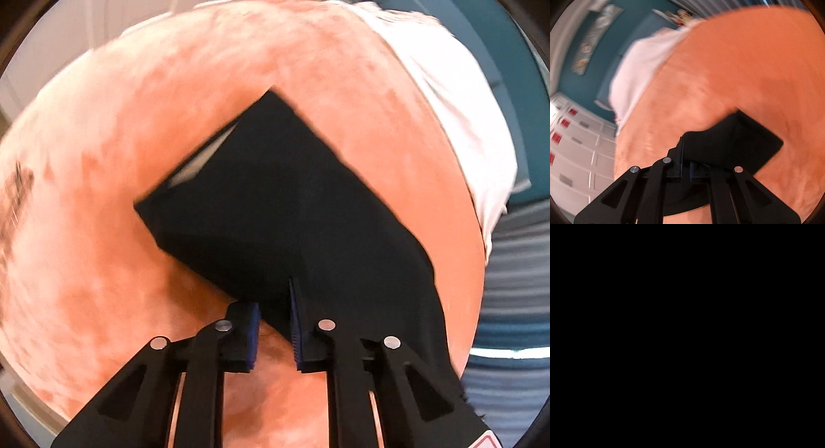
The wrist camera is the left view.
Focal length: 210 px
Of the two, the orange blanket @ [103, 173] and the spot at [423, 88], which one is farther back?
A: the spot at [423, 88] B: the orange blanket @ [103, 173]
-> A
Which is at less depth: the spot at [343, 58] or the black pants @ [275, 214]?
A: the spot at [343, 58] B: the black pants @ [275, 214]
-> B
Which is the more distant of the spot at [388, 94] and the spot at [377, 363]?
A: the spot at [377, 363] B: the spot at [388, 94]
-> B
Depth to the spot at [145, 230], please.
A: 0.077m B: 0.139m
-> B
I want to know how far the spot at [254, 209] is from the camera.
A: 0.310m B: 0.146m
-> B
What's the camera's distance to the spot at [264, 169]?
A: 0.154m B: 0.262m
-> A
